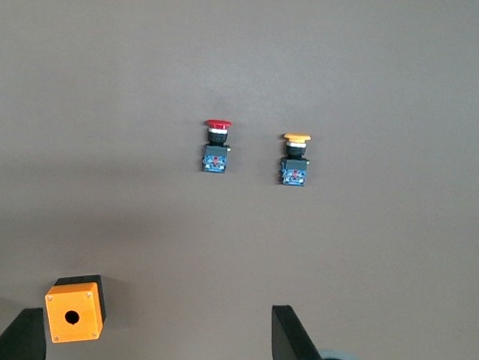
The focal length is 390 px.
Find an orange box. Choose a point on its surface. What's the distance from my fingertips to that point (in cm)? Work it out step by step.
Where the fingertips would meet: at (158, 313), depth: about 16.4 cm
Orange box: at (76, 310), depth: about 57.1 cm
Ahead = object depth - fingertip depth = 57.1 - 16.4 = 40.7 cm
Right of the fingertips: about -14.9 cm
Down from the fingertips: about 14.5 cm
Total distance = sqrt(ahead^2 + right^2 + down^2) = sqrt(40.7^2 + (-14.9)^2 + 14.5^2) = 45.7 cm
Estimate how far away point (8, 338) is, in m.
0.124
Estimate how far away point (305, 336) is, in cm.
12.3
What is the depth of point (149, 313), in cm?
63.9
